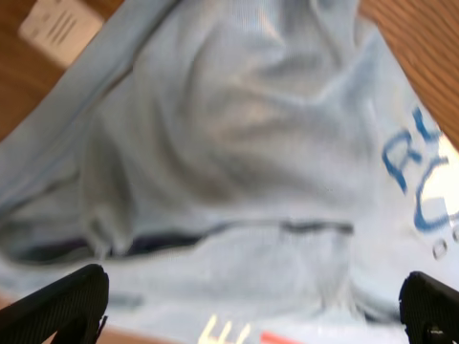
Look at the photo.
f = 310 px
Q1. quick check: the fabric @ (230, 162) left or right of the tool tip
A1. Left

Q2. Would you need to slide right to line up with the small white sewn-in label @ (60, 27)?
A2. Nope

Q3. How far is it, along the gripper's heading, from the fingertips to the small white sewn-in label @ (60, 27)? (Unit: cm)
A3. 7.7 centimetres

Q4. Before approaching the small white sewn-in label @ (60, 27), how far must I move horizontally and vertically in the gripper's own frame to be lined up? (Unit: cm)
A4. Left by 8.4 centimetres, up by 7.0 centimetres

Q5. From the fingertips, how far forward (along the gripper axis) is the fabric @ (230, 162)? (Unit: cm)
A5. 8.9 centimetres

